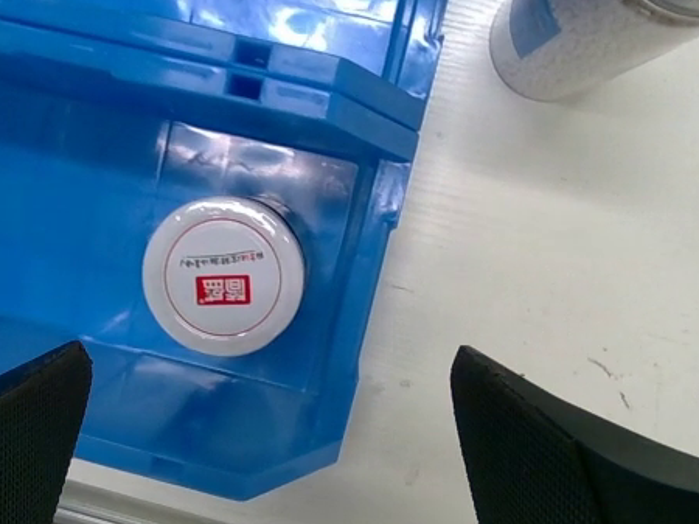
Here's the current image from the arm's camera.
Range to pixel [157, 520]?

33.8 centimeters

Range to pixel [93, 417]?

24.5 centimeters

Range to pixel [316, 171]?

31.8 centimeters

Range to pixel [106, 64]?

20.7 centimeters

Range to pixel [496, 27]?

30.2 centimeters

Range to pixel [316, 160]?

31.7 centimeters

